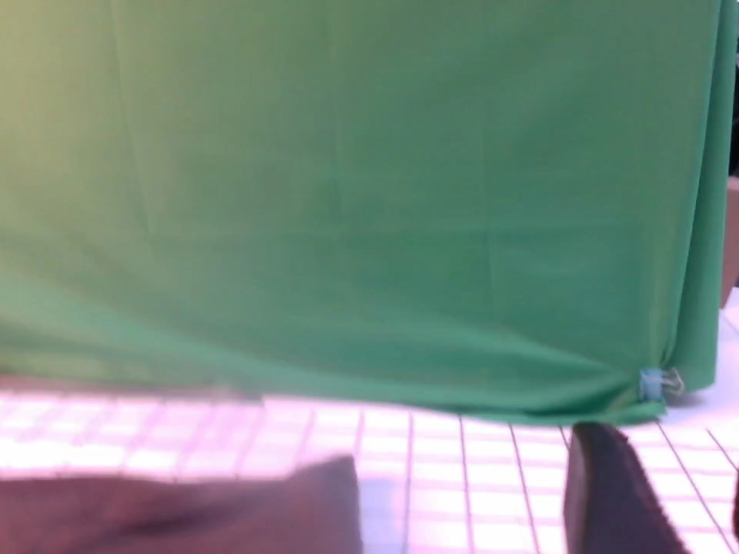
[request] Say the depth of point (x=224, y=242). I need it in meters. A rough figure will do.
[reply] 0.67 m
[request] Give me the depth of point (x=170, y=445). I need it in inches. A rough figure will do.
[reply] 24 in
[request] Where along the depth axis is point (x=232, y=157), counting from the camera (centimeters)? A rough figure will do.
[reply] 64 cm
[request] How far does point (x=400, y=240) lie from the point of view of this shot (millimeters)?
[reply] 646 mm
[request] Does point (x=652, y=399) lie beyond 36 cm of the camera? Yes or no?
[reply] yes
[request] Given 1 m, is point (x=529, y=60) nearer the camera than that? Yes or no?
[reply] yes
